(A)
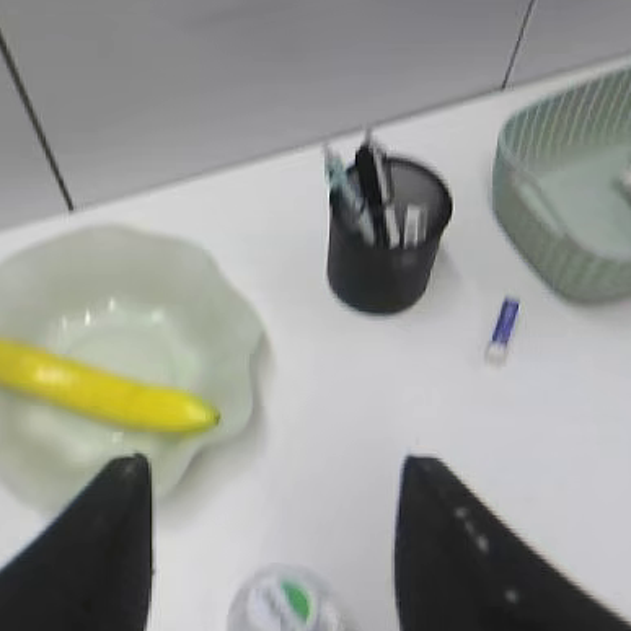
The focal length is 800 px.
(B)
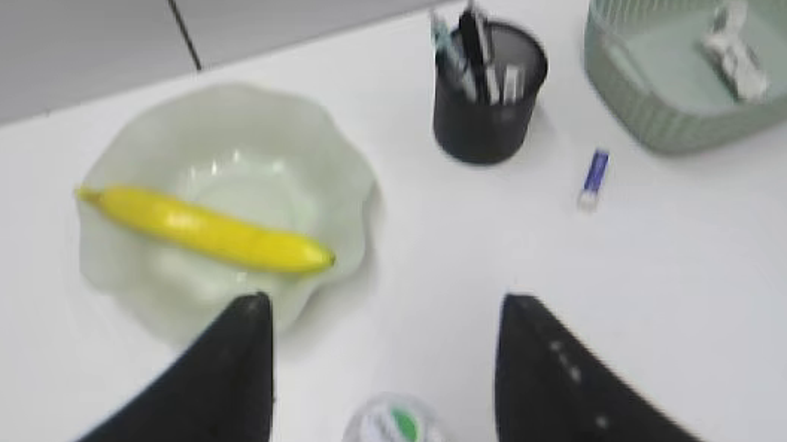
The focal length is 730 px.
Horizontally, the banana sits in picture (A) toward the left.
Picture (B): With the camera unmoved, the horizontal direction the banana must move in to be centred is right.
